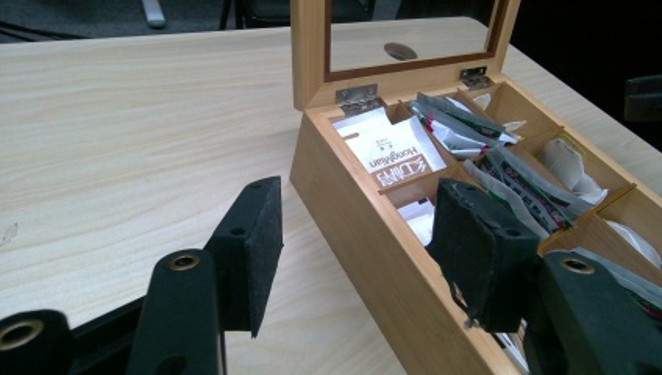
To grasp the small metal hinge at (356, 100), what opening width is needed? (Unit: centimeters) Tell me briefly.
Around 1.9 cm, I'd say.
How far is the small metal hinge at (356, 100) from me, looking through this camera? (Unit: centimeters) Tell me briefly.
Roughly 25.2 cm from the viewpoint.
